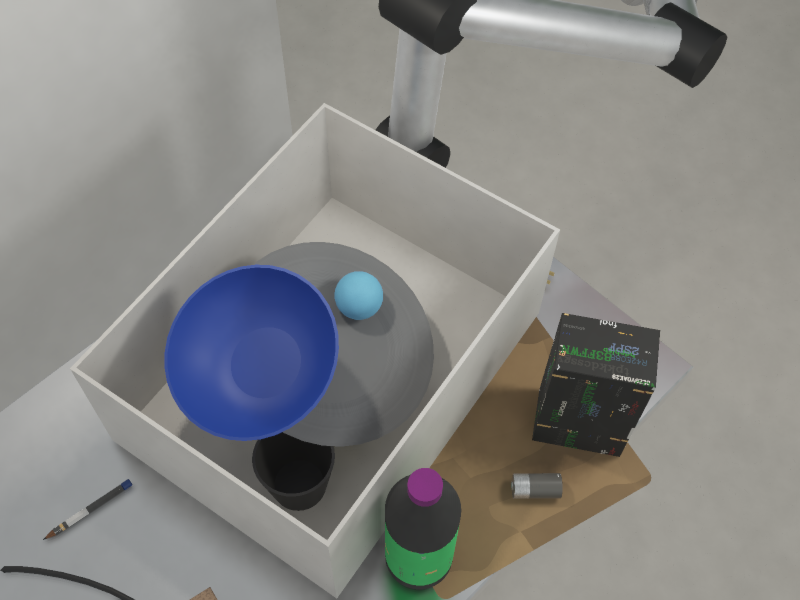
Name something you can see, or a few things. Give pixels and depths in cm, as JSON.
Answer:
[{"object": "pencil", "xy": [89, 508], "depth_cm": 104.2}, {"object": "box", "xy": [596, 384], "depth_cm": 95.7}]

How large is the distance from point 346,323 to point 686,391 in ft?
3.65

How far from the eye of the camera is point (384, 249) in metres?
1.22

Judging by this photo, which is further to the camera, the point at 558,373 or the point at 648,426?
the point at 648,426

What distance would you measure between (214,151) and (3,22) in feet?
1.46

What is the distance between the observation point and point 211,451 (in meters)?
1.08

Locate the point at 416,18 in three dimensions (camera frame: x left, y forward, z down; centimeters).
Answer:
(-1.6, 97.8, -27.3)

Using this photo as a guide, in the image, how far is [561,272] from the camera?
3.959 feet

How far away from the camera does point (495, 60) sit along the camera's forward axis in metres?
2.44

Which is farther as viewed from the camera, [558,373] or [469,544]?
[469,544]

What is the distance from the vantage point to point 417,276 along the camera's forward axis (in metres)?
1.20

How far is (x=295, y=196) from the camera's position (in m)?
1.16

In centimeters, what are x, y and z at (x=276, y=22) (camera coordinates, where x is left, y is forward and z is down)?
(17.0, 138.7, -38.2)

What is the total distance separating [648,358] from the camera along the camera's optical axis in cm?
95.4

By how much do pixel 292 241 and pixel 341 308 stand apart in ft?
0.66

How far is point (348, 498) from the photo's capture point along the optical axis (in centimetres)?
105.6

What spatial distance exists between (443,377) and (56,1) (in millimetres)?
588

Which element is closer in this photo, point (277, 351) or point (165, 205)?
point (277, 351)
